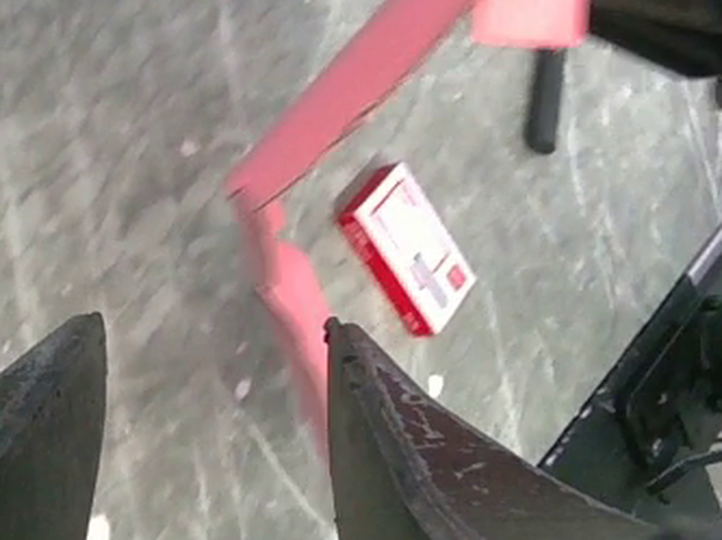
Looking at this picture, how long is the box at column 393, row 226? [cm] About 7.1 cm
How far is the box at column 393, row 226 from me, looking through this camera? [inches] About 15.8 in
